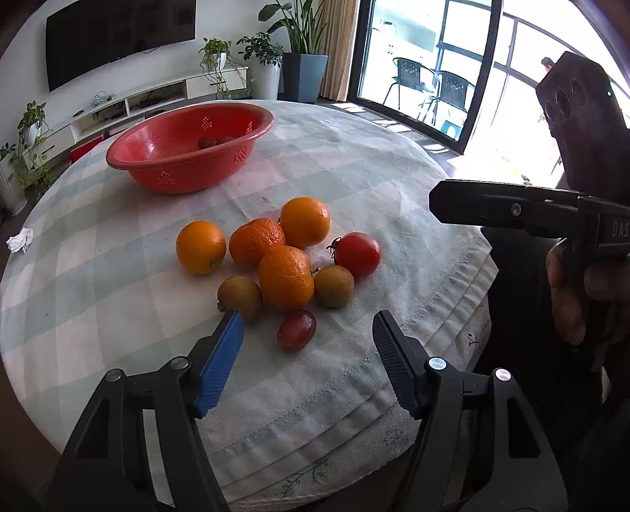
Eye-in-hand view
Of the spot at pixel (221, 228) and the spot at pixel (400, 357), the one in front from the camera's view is the spot at pixel (400, 357).
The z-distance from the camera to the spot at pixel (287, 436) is 10 cm.
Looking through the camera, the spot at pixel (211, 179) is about 22 cm away.
